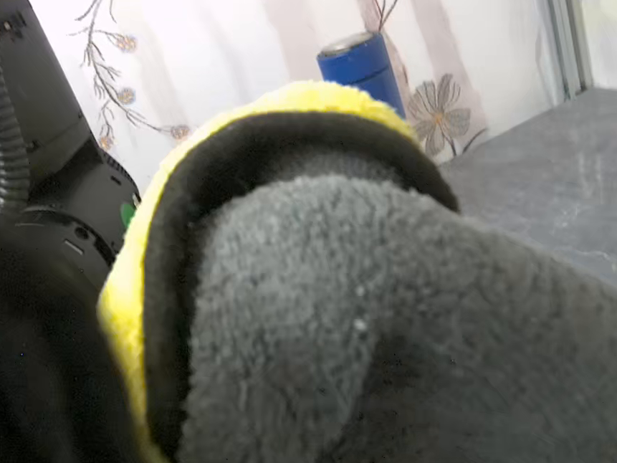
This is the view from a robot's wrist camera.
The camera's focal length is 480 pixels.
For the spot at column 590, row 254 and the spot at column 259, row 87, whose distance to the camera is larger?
spot at column 259, row 87
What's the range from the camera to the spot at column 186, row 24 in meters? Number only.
0.586
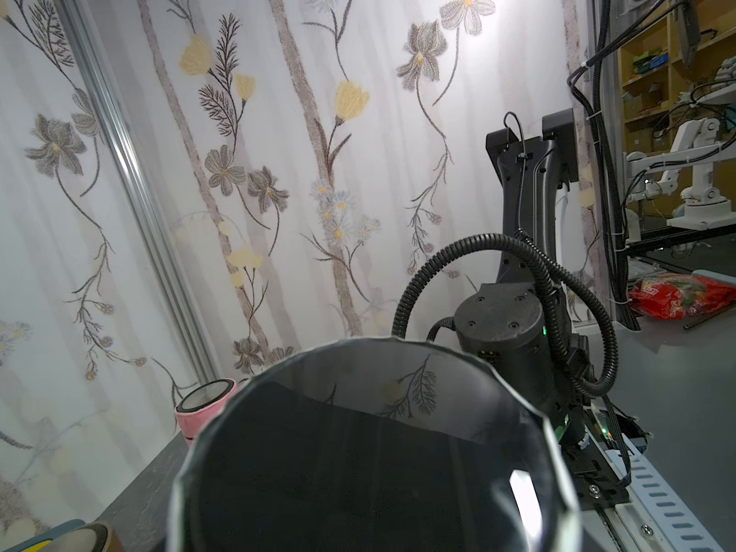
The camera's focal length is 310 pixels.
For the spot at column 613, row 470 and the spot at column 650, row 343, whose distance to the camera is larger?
spot at column 650, row 343
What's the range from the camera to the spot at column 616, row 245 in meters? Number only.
0.657
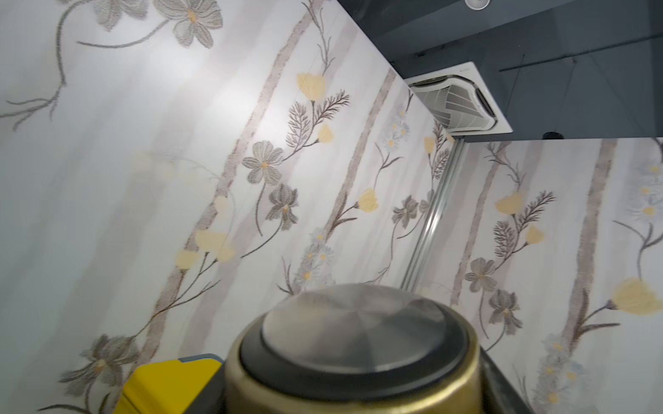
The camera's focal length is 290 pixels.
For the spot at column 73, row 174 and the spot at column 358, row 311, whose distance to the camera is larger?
spot at column 73, row 174
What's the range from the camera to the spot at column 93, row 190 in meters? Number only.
0.506
